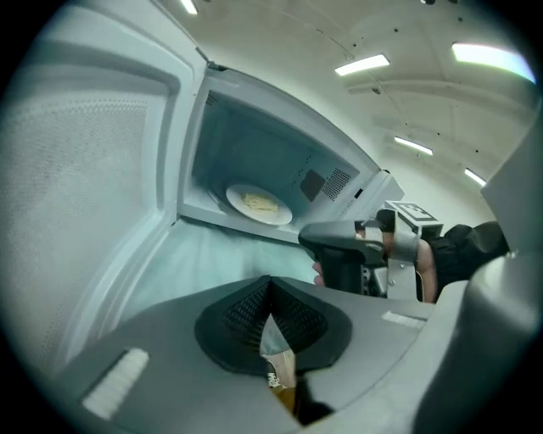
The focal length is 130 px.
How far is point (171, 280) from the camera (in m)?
0.13
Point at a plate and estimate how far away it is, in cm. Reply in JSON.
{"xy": [234, 191], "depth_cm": 27.4}
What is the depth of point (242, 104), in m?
0.13
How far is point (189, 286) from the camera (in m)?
0.14
